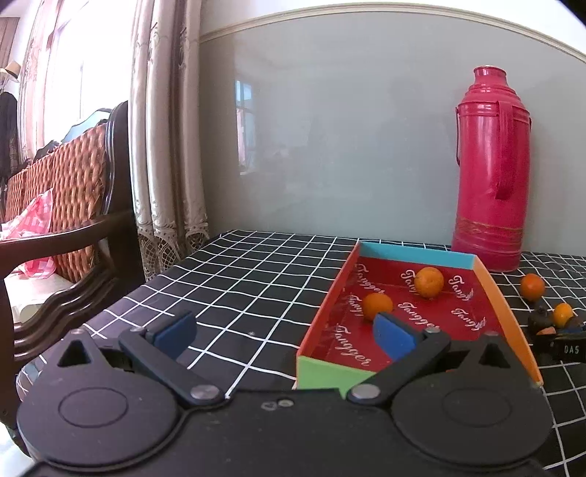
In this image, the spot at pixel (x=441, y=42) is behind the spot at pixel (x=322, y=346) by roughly 7.2 inches.
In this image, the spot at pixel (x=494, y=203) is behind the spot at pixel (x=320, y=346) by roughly 5.7 inches.
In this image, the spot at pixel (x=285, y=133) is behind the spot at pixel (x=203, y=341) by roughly 13.0 inches.
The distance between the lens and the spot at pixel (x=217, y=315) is 11.9 inches.
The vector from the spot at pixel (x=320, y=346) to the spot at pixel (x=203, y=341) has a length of 4.8 inches.
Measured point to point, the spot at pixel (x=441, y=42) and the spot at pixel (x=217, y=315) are 26.6 inches apart.
